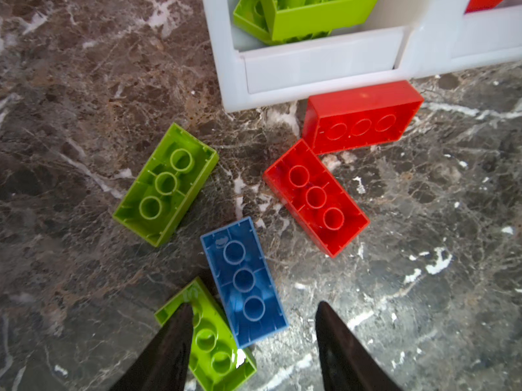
[request] Relative to the photo, should the blue brick at x=242, y=281 be pushed down or up so it arrives at the green brick at x=167, y=184? Format: JSON
[reply] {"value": "up"}
[request] For horizontal centring in the photo, must the green brick at x=167, y=184 travel left or right? Format: JSON
[reply] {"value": "right"}
